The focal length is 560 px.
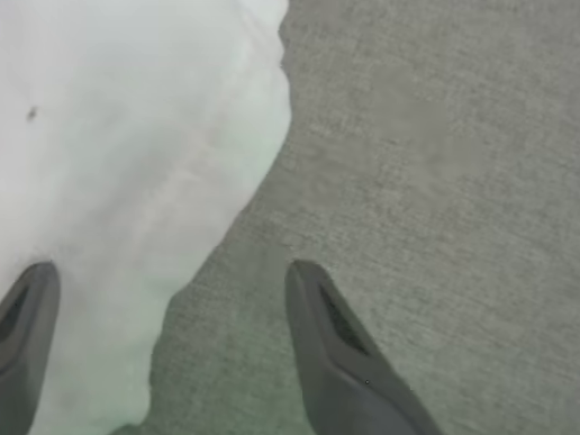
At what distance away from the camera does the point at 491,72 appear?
0.624ft

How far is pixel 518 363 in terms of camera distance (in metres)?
0.163

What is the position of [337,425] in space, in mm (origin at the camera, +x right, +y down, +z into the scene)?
(6, 30, 87)

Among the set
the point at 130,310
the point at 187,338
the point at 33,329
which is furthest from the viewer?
the point at 187,338

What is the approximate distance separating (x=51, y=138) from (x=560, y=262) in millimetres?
145

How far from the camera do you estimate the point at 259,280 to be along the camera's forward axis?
148 millimetres

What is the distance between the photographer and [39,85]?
8.8 cm

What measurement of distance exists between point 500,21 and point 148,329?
159 mm

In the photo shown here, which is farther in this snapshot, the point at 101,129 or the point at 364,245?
the point at 364,245

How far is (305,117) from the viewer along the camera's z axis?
0.537ft

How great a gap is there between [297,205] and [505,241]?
5.9 cm

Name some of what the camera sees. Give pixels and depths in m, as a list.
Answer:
- white sleeve [69,61]: 0.089 m

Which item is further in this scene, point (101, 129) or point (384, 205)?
point (384, 205)

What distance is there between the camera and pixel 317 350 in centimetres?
9.0

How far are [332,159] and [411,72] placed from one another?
0.136ft

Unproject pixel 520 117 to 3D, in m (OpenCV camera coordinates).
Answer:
(0.069, -0.031, 0.188)

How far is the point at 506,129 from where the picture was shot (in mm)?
184

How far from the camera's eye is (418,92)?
0.178 m
